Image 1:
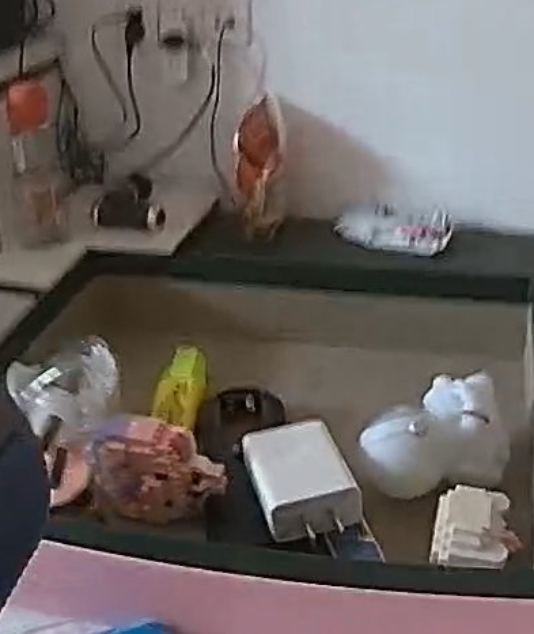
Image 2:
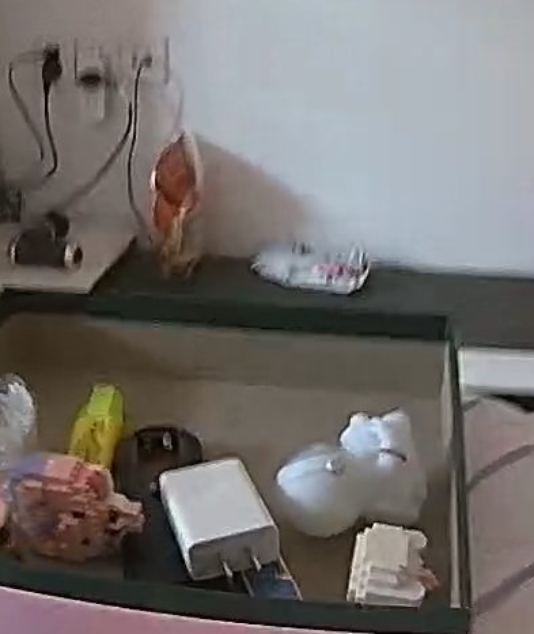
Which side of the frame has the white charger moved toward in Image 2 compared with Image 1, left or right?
Left
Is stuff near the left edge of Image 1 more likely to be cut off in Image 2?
Yes
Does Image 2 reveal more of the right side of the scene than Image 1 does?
Yes
